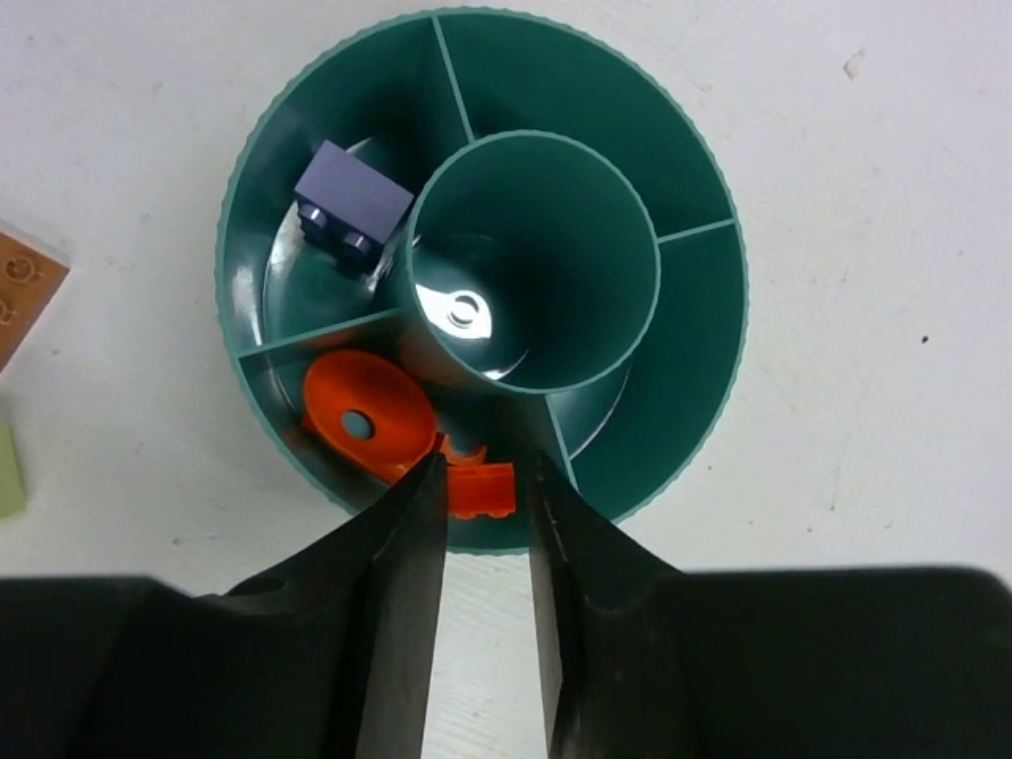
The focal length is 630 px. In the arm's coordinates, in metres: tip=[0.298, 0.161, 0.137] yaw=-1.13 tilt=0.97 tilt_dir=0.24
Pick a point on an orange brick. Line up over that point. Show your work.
Orange brick: pixel (481, 490)
Spot straight below the gripper: (487, 464)
Gap right in the image ≈ -0.002 m
Gap up in the image ≈ -0.007 m
Image right, in the arm's axes = (cos(yaw), sin(yaw)) = (cos(-1.13), sin(-1.13)) = (0.427, -0.904)
Image up, in the arm's axes = (-sin(yaw), cos(yaw)) = (0.904, 0.427)
Move = gap right * image right + gap up * image up = -0.002 * (0.427, -0.904) + (-0.007) * (0.904, 0.427) = (-0.007, -0.001) m
New position = tip + move = (0.298, 0.161) + (-0.007, -0.001) = (0.291, 0.160) m
Distance to move = sqrt((-0.007)^2 + (-0.001)^2) = 0.007 m
Lined up to begin with (within 0.02 m)? 0.007 < 0.02, so yes
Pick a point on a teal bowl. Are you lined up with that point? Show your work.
Teal bowl: pixel (555, 89)
Spot straight below the gripper: (487, 464)
Gap right in the image ≈ 0.030 m
Gap up in the image ≈ 0.113 m
Image right, in the arm's axes = (cos(yaw), sin(yaw)) = (cos(-1.13), sin(-1.13)) = (0.427, -0.904)
Image up, in the arm's axes = (-sin(yaw), cos(yaw)) = (0.904, 0.427)
Move = gap right * image right + gap up * image up = 0.030 * (0.427, -0.904) + 0.113 * (0.904, 0.427) = (0.115, 0.021) m
New position = tip + move = (0.298, 0.161) + (0.115, 0.021) = (0.413, 0.182) m
Distance to move = sqrt(0.115^2 + 0.021^2) = 0.117 m
Lined up (within 0.02 m)? 0.117 >= 0.02, so no
